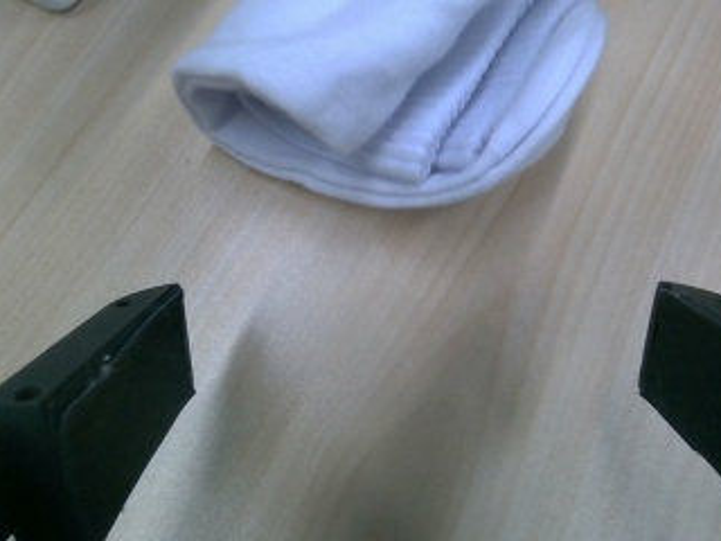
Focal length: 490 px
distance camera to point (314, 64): 3.4 inches
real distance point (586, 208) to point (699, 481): 2.8 inches
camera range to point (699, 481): 4.5 inches
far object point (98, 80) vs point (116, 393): point (98, 80)
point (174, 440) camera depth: 4.5 inches
